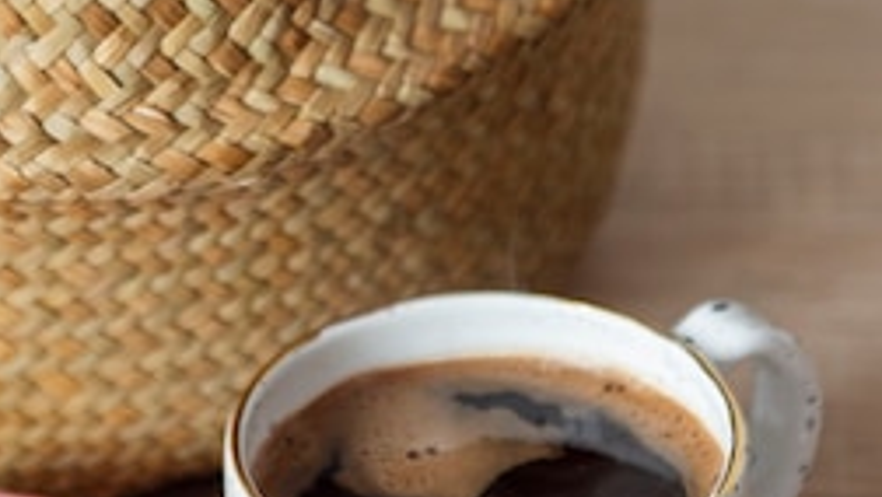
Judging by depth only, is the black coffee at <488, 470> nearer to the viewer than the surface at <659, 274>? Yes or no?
Yes
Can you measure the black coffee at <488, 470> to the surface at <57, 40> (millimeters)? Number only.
125
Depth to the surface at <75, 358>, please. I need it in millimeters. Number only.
966
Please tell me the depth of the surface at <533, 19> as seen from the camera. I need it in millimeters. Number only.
958
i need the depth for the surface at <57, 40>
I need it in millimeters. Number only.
917
